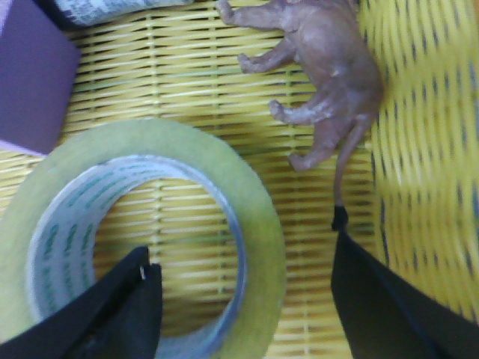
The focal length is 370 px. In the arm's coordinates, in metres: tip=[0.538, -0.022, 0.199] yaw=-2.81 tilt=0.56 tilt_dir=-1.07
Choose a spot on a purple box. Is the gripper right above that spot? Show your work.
Purple box: pixel (39, 59)
Where the gripper would land: (251, 267)
Gap right in the image ≈ -0.094 m
Gap up in the image ≈ 0.092 m
Image right, in the arm's axes = (cos(yaw), sin(yaw)) = (cos(-2.81), sin(-2.81)) = (-0.946, -0.326)
Image up, in the arm's axes = (-sin(yaw), cos(yaw)) = (0.326, -0.946)
Move = gap right · image right + gap up · image up = -0.094 · (-0.946, -0.326) + 0.092 · (0.326, -0.946) = (0.119, -0.056) m
Goal = tip + move = (0.538, -0.022) + (0.119, -0.056) = (0.657, -0.078) m
Distance to move = √(0.119² + (-0.056)²) = 0.132 m
Lined up (within 0.02 m)? 0.132 ≥ 0.02, so no
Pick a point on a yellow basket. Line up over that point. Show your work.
Yellow basket: pixel (162, 63)
Where the gripper would land: (251, 267)
Gap right in the image ≈ -0.050 m
Gap up in the image ≈ 0.105 m
Image right, in the arm's axes = (cos(yaw), sin(yaw)) = (cos(-2.81), sin(-2.81)) = (-0.946, -0.326)
Image up, in the arm's axes = (-sin(yaw), cos(yaw)) = (0.326, -0.946)
Move = gap right · image right + gap up · image up = -0.050 · (-0.946, -0.326) + 0.105 · (0.326, -0.946) = (0.082, -0.083) m
Goal = tip + move = (0.538, -0.022) + (0.082, -0.083) = (0.620, -0.105) m
Distance to move = √(0.082² + (-0.083)²) = 0.117 m
Already lined up (within 0.02 m)? 0.117 ≥ 0.02, so no
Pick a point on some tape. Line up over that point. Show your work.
Tape: pixel (55, 212)
Where the gripper would land: (251, 267)
Gap right in the image ≈ -0.075 m
Gap up in the image ≈ 0.022 m
Image right, in the arm's axes = (cos(yaw), sin(yaw)) = (cos(-2.81), sin(-2.81)) = (-0.946, -0.326)
Image up, in the arm's axes = (-sin(yaw), cos(yaw)) = (0.326, -0.946)
Move = gap right · image right + gap up · image up = -0.075 · (-0.946, -0.326) + 0.022 · (0.326, -0.946) = (0.078, 0.004) m
Goal = tip + move = (0.538, -0.022) + (0.078, 0.004) = (0.616, -0.018) m
Distance to move = √(0.078² + 0.004²) = 0.078 m
Already lined up (within 0.02 m)? 0.078 ≥ 0.02, so no
